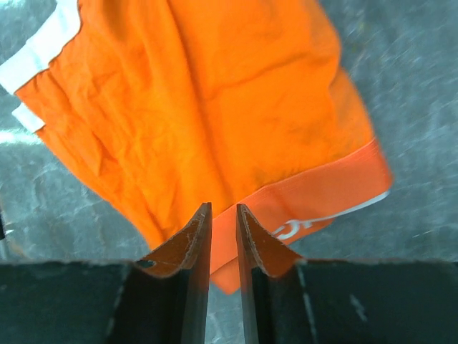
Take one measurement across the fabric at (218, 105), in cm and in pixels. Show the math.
Real size: about 18.3 cm
Opposite edges: (89, 187), (335, 33)
Size in pixels = sqrt((335 - 89)^2 + (187 - 33)^2) = 290 px
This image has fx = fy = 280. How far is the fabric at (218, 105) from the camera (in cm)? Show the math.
Distance from the camera = focal length * real size / size in pixels = 280 * 18.3 / 290 = 17.7 cm
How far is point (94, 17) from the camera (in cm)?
16.2
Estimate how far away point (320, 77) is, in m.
0.160
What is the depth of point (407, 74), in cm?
16.6
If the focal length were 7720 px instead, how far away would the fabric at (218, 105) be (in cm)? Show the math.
Distance from the camera = focal length * real size / size in pixels = 7720 * 18.3 / 290 = 487.2 cm
